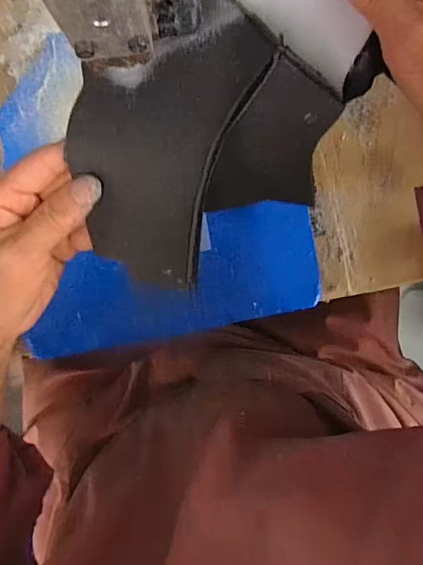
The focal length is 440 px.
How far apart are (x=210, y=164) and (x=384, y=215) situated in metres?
0.268

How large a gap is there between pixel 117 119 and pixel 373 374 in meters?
0.396

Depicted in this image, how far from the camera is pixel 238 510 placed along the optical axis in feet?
0.822

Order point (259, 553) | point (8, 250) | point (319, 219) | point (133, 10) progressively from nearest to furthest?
point (133, 10) < point (259, 553) < point (8, 250) < point (319, 219)

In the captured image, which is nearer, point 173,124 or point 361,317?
point 173,124

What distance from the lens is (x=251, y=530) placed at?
0.236 meters

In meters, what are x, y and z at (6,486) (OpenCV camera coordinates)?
(-0.137, 0.132, 0.328)

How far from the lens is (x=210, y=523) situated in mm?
245

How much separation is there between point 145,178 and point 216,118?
0.058 metres

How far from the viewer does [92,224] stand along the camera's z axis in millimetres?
287

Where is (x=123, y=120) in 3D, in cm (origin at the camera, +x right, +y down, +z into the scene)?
(-5.4, -10.0, 26.1)

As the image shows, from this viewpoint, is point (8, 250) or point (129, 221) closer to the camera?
point (8, 250)

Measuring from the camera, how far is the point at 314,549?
219 millimetres

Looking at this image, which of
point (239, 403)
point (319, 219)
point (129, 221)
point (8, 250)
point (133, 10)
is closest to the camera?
point (133, 10)

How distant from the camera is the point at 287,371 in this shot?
1.475 ft

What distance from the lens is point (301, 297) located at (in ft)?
1.512

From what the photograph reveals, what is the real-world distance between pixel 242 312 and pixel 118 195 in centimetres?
22.4

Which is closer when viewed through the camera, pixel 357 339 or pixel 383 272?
pixel 383 272

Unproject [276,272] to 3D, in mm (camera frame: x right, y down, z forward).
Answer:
(68, -13, 458)

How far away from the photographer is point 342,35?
9.37 inches

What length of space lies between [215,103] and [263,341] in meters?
0.335

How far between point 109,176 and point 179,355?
0.947ft

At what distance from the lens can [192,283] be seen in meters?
0.279
